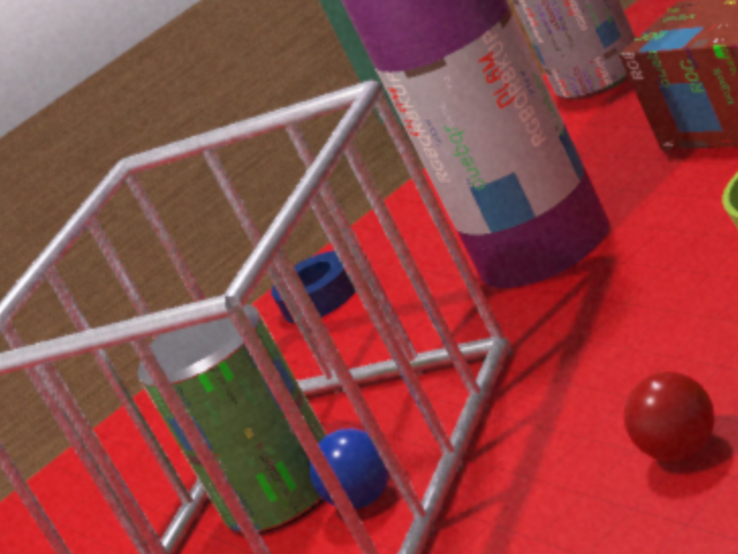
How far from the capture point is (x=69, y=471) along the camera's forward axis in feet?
3.934

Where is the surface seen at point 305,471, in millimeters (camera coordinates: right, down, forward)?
(-35, 105, 1008)

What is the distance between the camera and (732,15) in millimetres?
1156

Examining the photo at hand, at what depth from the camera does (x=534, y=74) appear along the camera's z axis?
1103 millimetres

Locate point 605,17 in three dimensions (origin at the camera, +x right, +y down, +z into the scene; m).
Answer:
(0.167, -0.183, 1.318)

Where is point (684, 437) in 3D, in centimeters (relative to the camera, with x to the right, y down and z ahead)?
(14.7, 7.5, 88.0)

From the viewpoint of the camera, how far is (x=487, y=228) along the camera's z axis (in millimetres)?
1121

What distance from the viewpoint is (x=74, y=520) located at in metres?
1.137

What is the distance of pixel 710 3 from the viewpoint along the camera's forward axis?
1.190 m

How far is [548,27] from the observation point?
1318 millimetres

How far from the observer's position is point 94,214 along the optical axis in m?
1.041

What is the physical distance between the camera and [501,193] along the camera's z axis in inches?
43.55
